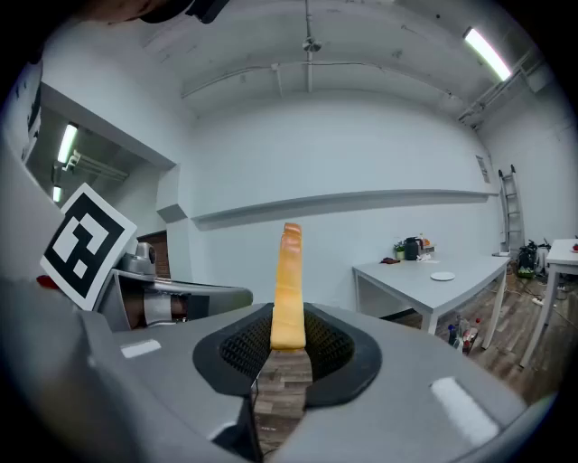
[INFO] camera-to-bread seen at <290, 290> distance (meters): 0.105
[INFO] camera-nearest of the spot at <330, 221> and the spot at <198, 302>: spot at <198, 302>
[INFO] distance camera to the spot at <302, 181> (meters): 1.251
[INFO] the spot at <409, 284> camera distance (meters): 0.590
